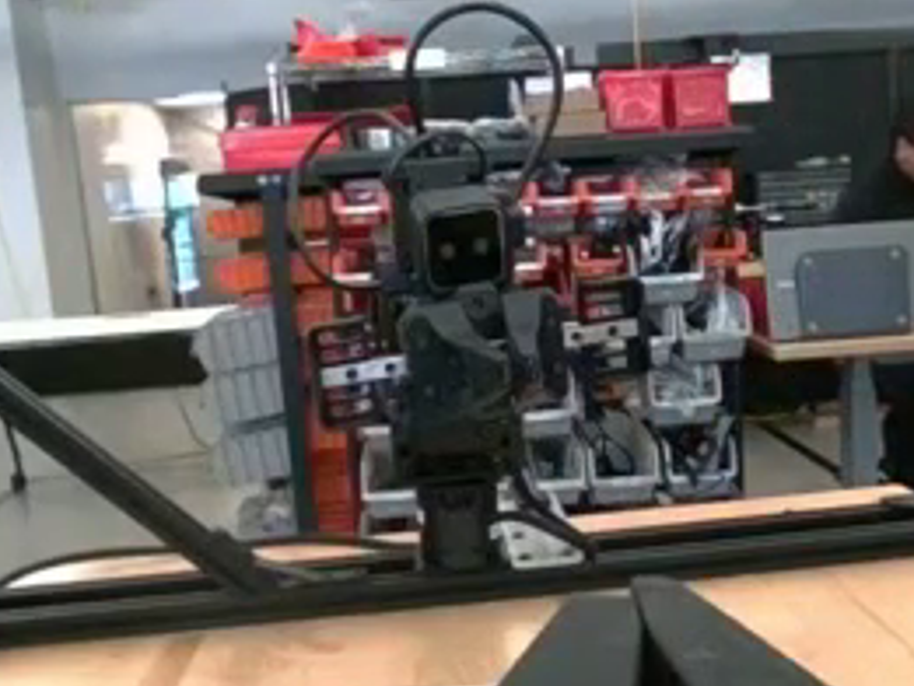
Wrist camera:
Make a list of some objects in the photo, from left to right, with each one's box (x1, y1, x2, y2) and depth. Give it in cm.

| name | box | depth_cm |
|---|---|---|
| red storage bin | [221, 119, 343, 172] | 255.2 |
| red storage bin | [571, 175, 637, 217] | 231.7 |
| red storage bin | [595, 70, 669, 133] | 233.2 |
| red storage bin | [669, 63, 732, 130] | 234.9 |

